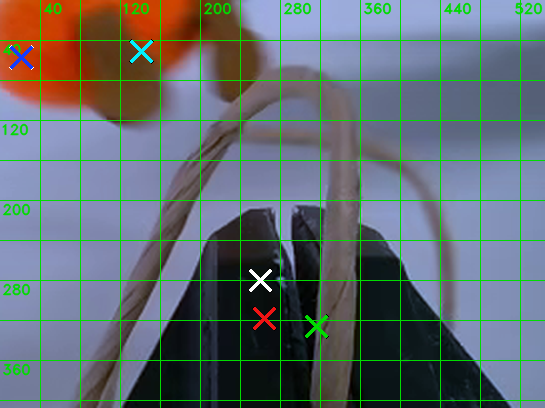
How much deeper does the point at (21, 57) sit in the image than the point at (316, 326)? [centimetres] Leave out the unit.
13.9
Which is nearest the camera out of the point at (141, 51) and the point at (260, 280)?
point at (260, 280)
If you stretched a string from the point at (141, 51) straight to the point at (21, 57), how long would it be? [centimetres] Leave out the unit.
3.3
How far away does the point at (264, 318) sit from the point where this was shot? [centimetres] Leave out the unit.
7.0
